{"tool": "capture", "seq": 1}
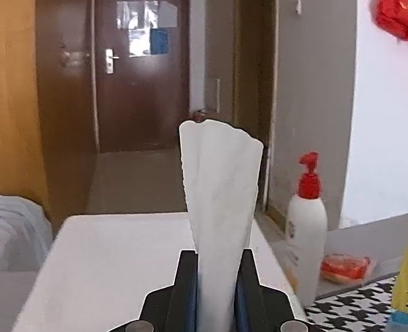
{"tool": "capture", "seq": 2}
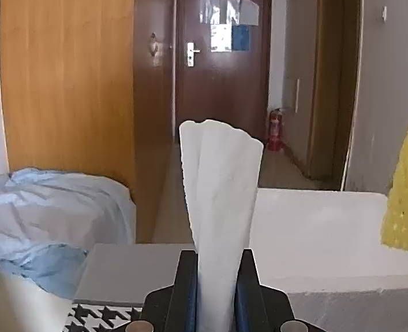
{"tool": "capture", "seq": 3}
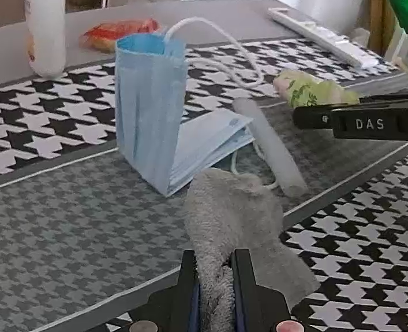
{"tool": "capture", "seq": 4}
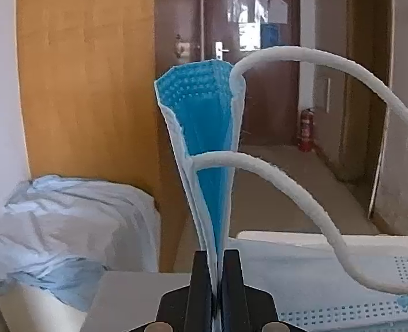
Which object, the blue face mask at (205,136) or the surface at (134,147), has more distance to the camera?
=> the surface at (134,147)
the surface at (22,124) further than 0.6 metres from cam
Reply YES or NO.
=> YES
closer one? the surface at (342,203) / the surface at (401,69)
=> the surface at (401,69)
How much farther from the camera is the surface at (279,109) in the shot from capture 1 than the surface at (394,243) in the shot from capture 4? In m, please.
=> 1.83 metres
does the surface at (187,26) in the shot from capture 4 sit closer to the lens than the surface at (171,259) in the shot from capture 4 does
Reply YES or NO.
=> NO
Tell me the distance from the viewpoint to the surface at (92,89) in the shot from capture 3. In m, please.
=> 0.30 metres
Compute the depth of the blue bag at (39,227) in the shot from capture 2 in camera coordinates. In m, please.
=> 1.05 metres
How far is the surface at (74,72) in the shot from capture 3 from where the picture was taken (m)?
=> 0.32 metres
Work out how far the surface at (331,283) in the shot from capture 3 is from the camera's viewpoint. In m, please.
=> 0.19 metres
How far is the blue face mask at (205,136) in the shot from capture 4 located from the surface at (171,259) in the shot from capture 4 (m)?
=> 1.69 metres
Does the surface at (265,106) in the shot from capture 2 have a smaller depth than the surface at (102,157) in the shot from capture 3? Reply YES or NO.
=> NO
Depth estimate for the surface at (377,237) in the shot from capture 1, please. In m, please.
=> 0.59 metres
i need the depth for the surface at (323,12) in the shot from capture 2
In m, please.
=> 2.53 metres
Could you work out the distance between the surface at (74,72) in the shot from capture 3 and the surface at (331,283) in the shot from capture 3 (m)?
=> 0.29 metres
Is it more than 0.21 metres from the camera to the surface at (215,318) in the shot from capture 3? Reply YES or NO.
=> NO
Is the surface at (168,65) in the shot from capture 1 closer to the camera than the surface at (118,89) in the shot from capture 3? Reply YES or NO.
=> NO
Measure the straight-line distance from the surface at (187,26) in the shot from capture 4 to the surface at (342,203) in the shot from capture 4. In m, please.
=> 1.66 metres
